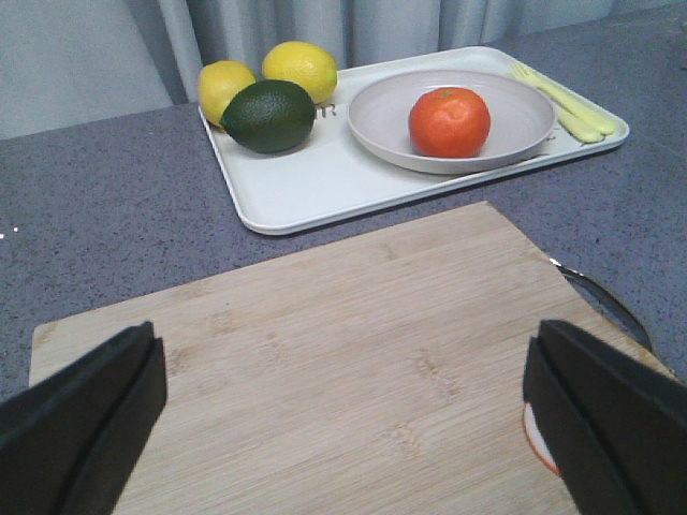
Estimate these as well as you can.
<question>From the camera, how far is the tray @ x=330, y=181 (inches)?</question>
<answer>Around 18.4 inches.</answer>
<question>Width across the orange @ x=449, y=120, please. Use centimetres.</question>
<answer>Approximately 6.9 centimetres.</answer>
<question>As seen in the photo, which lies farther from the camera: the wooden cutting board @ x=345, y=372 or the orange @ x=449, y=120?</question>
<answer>Looks like the orange.</answer>
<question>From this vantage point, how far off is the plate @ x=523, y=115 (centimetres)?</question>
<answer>53.3 centimetres or so.</answer>
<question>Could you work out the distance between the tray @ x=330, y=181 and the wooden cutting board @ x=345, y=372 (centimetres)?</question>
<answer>It's about 21.3 centimetres.</answer>
